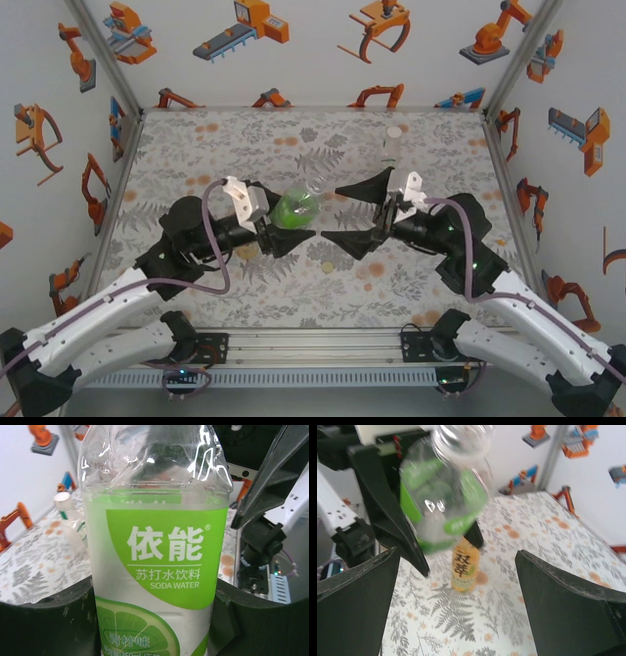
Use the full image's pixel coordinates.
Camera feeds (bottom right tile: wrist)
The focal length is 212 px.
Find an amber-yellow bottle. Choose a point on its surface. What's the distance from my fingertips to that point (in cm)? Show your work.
Where the fingertips would meet: at (457, 553), depth ≈ 14.9 cm
Amber-yellow bottle: at (464, 567), depth ≈ 45.4 cm
Forward = object depth − fingertip depth = 45.4 − 14.9 = 30.5 cm
Right of the fingertips ≈ 1.3 cm
Down from the fingertips ≈ 7.0 cm
Total distance = √(forward² + right² + down²) = √(30.5² + 1.3² + 7.0²) = 31.3 cm
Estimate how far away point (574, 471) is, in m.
0.821
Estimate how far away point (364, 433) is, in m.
0.185
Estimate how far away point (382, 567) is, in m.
0.117
